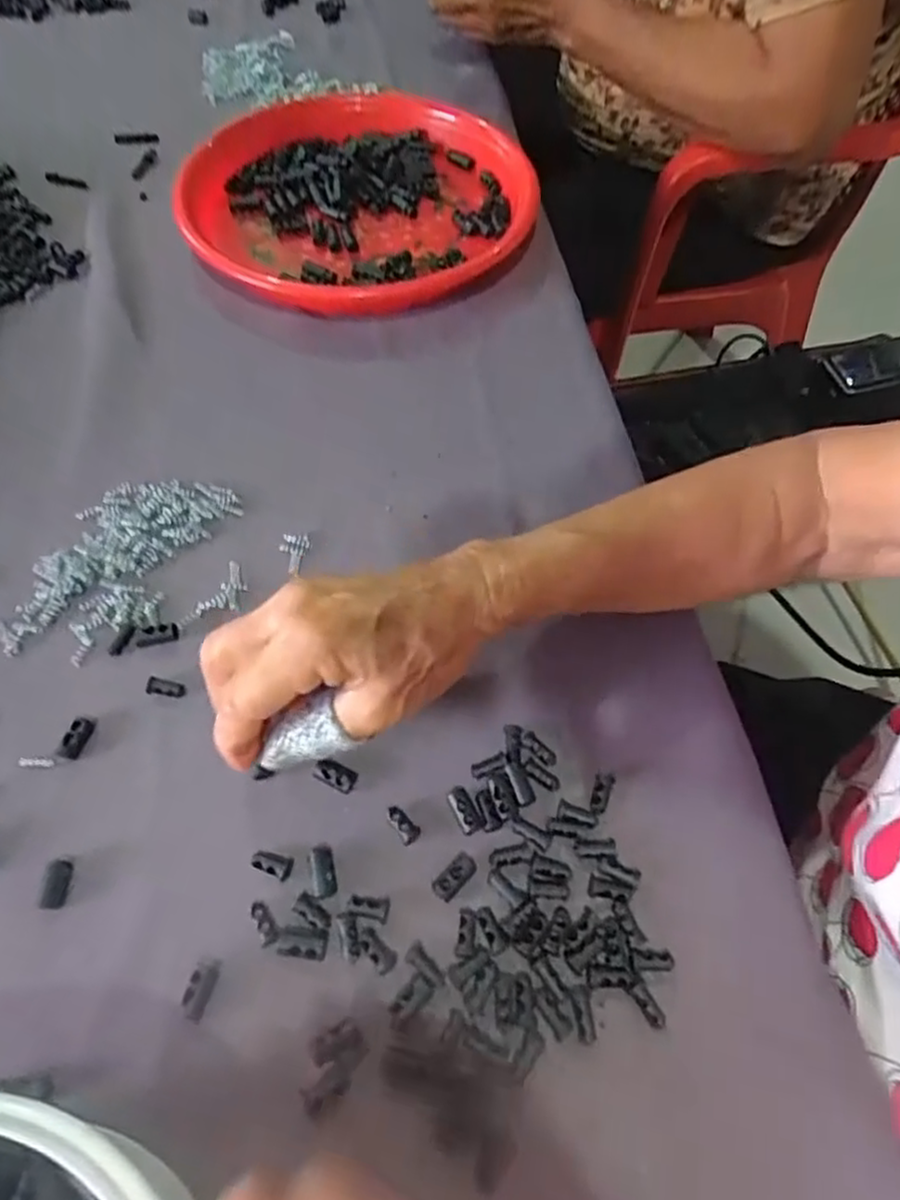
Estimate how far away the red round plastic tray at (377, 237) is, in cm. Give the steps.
Opposite edges: (171, 207), (540, 193)
Physical size ≈ 27.1 cm
Size in pixels = √((540 - 171)² + (207 - 193)²) = 369 px
Focal length ≈ 710 px
Depth = focal length · physical size / size in pixels = 710 · 27.1 / 369 = 52.1 cm
